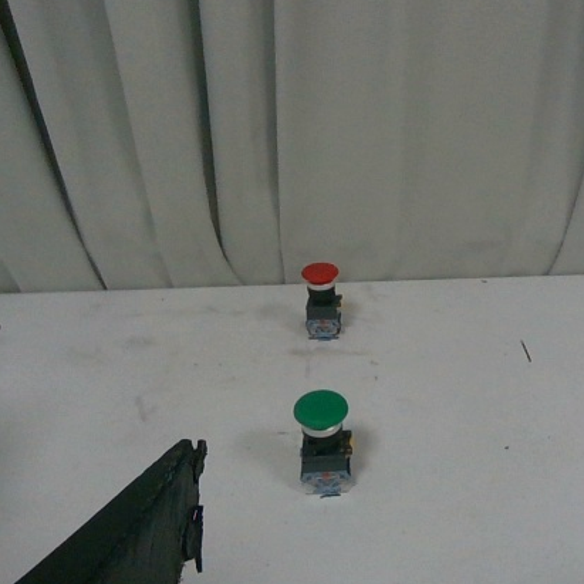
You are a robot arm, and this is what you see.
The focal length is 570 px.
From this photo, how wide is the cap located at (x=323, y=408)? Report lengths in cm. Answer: I'd put it at 4 cm.
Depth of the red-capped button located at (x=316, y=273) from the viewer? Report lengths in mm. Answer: About 586 mm.
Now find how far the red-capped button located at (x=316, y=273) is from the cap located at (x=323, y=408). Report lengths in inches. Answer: Roughly 8 in in a straight line.
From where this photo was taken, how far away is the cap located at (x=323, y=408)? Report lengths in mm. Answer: Estimated at 404 mm.
